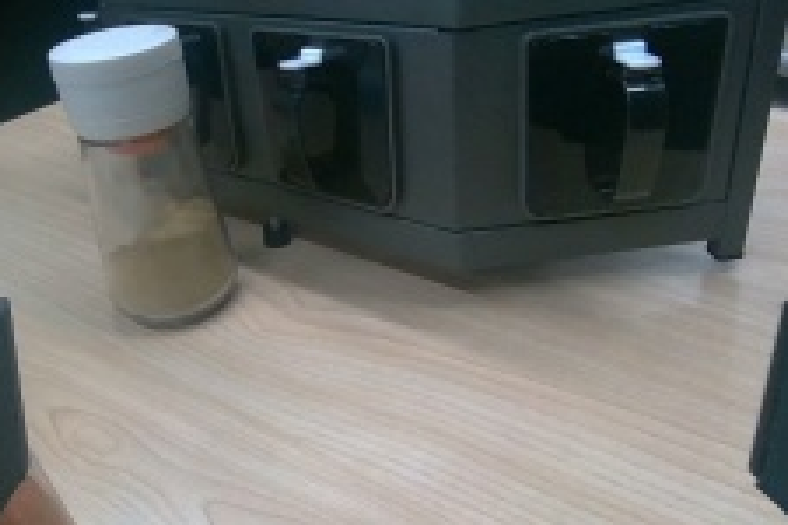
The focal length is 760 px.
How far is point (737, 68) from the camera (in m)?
0.32
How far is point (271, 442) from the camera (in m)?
0.31
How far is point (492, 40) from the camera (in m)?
0.31
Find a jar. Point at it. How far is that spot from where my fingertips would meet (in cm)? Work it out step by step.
Where the fingertips would meet: at (376, 332), depth: about 11.2 cm
Jar: at (113, 68), depth: about 32.4 cm
Ahead = object depth - fingertip depth = 32.4 - 11.2 = 21.2 cm
Right of the fingertips: about -9.5 cm
Down from the fingertips: about -9.7 cm
Straight-line distance = sqrt(ahead^2 + right^2 + down^2) = sqrt(21.2^2 + (-9.5)^2 + (-9.7)^2) = 25.2 cm
